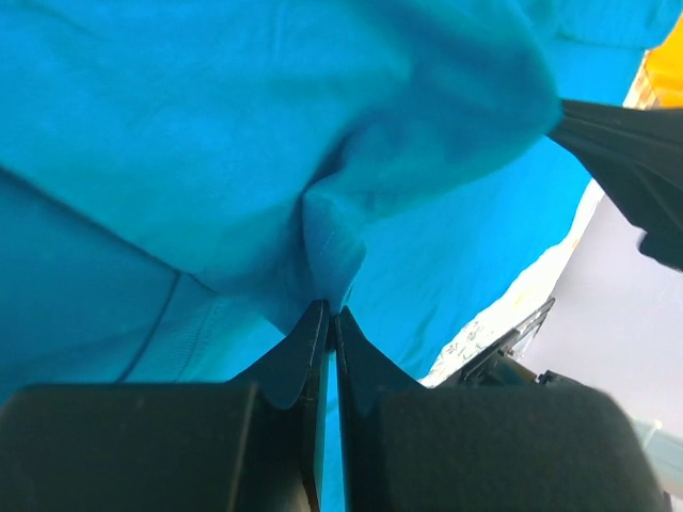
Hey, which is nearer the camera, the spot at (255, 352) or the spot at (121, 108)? Pretty sure it's the spot at (121, 108).
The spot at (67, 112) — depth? 88 mm, roughly.
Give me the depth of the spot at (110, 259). 113 mm or so.
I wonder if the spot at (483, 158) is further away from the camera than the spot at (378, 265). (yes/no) No.
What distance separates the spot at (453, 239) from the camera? The spot at (453, 239) sits about 285 mm away.
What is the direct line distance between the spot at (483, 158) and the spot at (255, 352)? About 122 mm apart.
